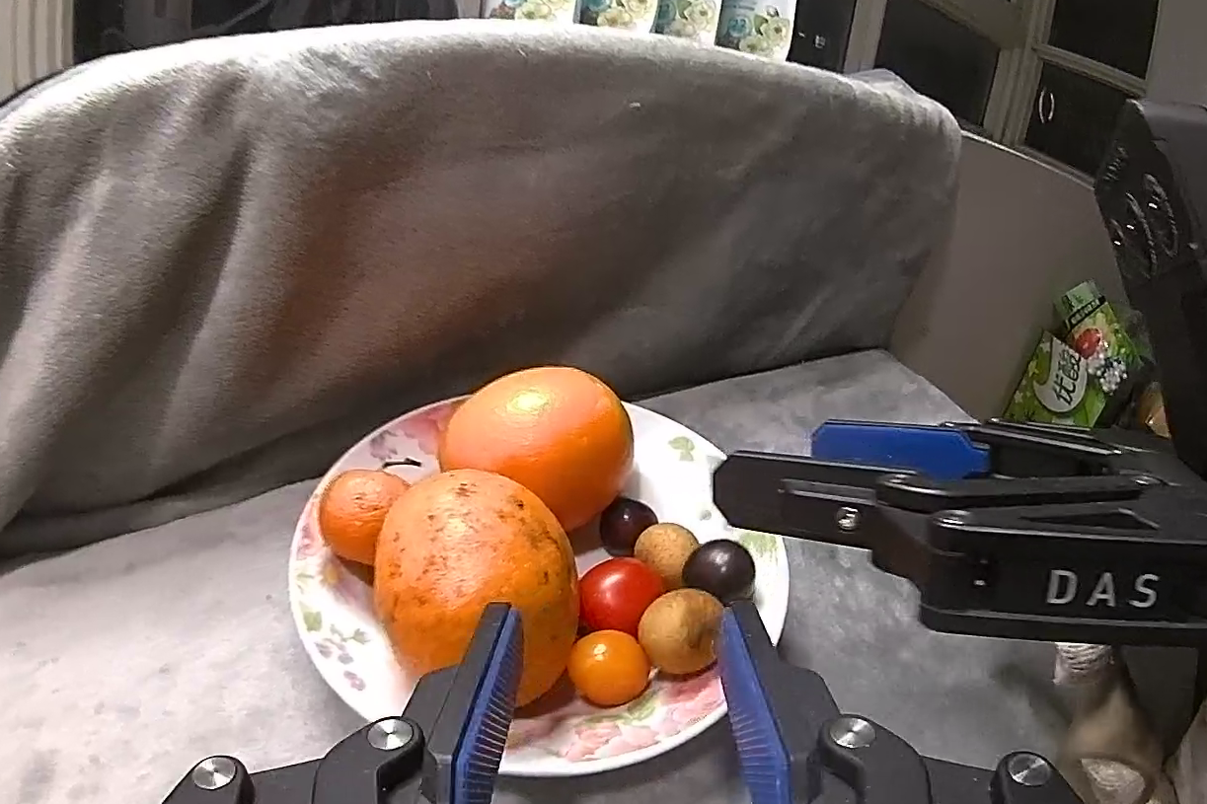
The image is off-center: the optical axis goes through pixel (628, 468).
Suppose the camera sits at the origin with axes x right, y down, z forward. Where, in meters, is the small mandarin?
(-0.086, 0.016, 0.184)
